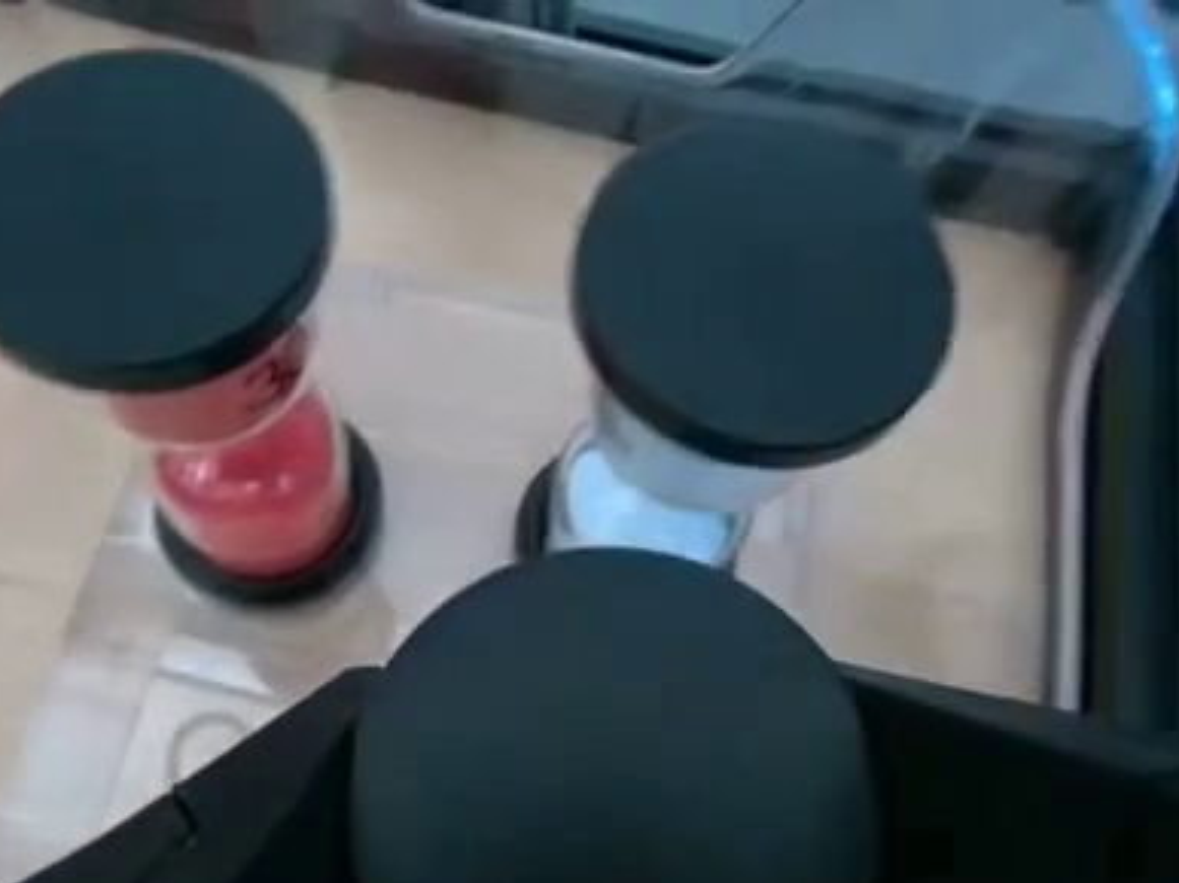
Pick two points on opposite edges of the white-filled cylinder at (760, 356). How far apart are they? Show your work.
True size ≈ 4.1 cm
Edge pixels: (572, 317), (924, 391)
Size in pixels = √((924 − 572)² + (391 − 317)²) = 360 px
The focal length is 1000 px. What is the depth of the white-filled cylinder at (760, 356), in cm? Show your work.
Depth = focal length × true size ÷ size in pixels = 1000 × 4.1 ÷ 360 = 11.4 cm
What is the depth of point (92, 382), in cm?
11.1
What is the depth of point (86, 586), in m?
0.20
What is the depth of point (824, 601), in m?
0.21
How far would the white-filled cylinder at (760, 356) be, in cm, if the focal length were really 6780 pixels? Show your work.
Depth = focal length × true size ÷ size in pixels = 6780 × 4.1 ÷ 360 = 77.2 cm
